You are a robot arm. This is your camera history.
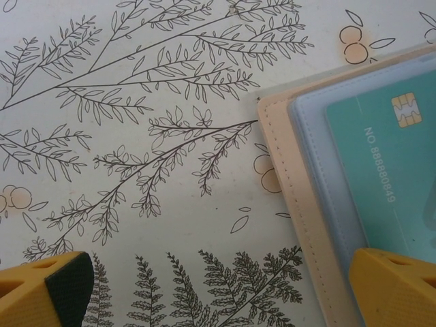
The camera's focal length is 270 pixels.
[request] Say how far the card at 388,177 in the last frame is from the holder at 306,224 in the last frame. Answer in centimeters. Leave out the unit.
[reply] 3.4
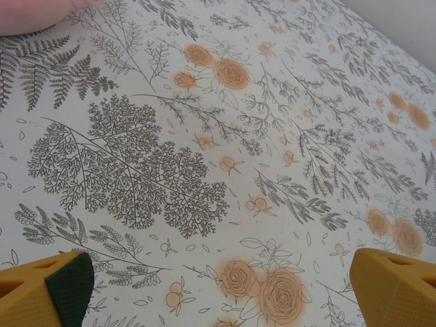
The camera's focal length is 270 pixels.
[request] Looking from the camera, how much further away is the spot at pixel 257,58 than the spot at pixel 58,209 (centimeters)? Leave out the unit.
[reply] 12.6
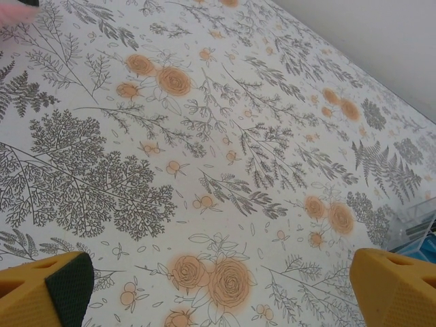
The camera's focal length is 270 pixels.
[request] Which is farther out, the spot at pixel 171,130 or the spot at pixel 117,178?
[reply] spot at pixel 171,130
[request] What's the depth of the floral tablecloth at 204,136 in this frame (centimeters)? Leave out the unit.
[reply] 29.5
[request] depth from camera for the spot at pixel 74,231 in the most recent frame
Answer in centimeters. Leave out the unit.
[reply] 20.9
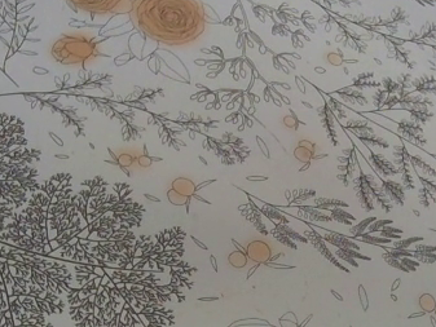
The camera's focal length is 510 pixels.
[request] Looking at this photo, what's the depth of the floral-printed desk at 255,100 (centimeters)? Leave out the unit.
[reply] 28.0
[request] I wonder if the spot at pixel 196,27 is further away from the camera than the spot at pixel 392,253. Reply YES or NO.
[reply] YES
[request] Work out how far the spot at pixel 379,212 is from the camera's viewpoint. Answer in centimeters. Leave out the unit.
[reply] 26.1
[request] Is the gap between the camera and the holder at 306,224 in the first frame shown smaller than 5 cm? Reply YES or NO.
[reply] NO
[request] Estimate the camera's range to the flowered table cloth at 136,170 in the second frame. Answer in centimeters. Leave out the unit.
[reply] 21.6
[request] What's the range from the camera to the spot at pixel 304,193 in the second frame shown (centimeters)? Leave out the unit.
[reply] 26.5
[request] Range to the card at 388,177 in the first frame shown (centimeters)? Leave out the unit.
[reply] 9.6
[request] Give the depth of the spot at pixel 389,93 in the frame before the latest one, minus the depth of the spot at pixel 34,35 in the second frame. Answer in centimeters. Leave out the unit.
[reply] 28.4
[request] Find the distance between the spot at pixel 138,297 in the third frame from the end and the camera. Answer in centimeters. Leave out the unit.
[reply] 18.4
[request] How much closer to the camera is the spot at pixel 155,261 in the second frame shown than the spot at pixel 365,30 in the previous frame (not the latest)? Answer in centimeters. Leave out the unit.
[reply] 31.0
